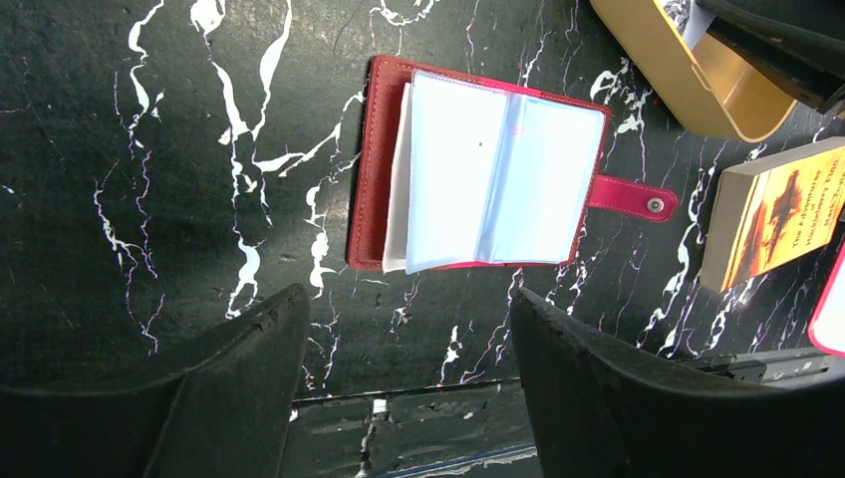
Input: Suppose a sheet of paper hides the photo's left half. Would most of the red cover @ (617,194) be hidden?
Output: no
Input: Left or right: which direction should I push the orange-brown book @ (781,191) to widen its gap from the photo's centre line?
Output: right
